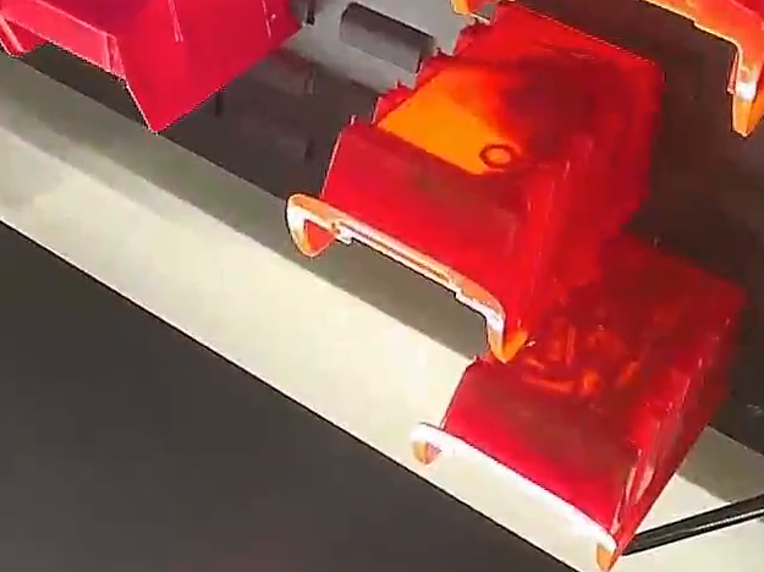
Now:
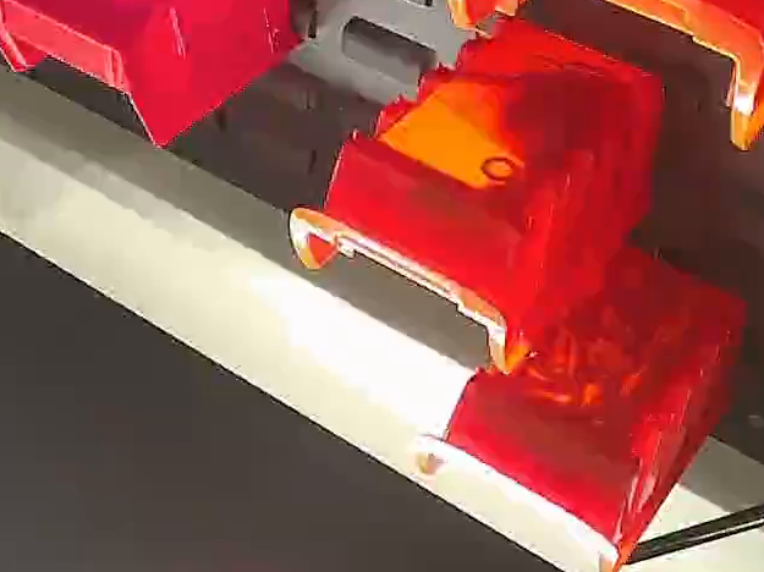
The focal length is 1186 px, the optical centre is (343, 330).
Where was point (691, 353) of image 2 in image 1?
[689, 342]
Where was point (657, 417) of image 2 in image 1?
[654, 405]
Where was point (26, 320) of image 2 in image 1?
[22, 308]
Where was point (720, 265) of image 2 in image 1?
[719, 254]
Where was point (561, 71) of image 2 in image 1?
[561, 57]
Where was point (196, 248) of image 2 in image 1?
[192, 235]
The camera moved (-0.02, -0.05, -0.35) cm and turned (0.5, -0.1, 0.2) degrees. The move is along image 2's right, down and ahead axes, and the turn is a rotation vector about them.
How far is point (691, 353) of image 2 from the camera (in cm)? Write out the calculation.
Same point in image 1: (689, 342)
Lens distortion: small
With the camera's turn undone = (689, 342) rotated by (-0.5, 0.1, -0.2) degrees = (691, 351)
Disparity in y = 351 − 353 = -2 px, too small to triangulate
Depth by eye ≈ 55.5 cm
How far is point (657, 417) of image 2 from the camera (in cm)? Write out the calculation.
Same point in image 1: (654, 405)
Lens distortion: small
With the camera's turn undone = (654, 405) rotated by (-0.5, 0.1, -0.2) degrees = (657, 414)
Disparity in y = 414 − 417 = -3 px, too small to triangulate
Depth by eye ≈ 52.9 cm
